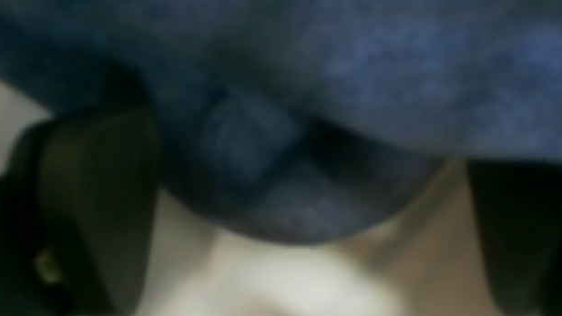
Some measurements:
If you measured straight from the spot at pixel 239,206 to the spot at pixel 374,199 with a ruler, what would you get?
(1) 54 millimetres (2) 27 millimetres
(2) 27 millimetres
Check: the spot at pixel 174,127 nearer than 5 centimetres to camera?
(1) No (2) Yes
(1) No
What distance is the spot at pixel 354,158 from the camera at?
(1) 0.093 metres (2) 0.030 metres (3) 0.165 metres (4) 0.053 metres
(1) 0.093 metres
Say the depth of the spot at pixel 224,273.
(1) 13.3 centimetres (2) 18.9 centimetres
(1) 13.3 centimetres
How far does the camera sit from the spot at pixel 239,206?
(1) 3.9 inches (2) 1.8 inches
(1) 3.9 inches
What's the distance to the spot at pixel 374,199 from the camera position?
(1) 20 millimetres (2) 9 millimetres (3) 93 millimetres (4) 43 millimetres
(3) 93 millimetres
